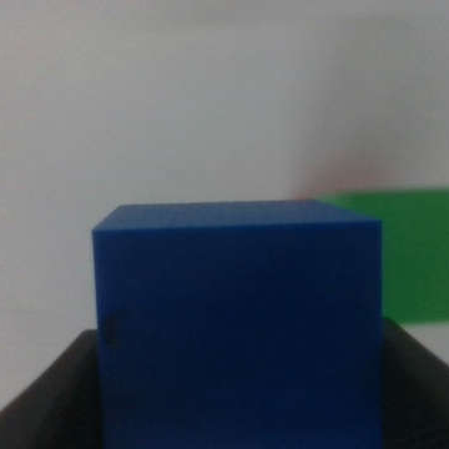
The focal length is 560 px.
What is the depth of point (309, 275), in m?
0.11
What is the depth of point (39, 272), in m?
0.29
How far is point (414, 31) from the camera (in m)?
0.31
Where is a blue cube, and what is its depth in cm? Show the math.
Pixel: (238, 282)
Edges: (99, 324), (381, 324)
Size in the image = 381 − 99 = 282 px
Real size ≈ 5.3 cm
Depth = focal length × real size / size in the image = 560 × 5.3 / 282 = 10.5 cm
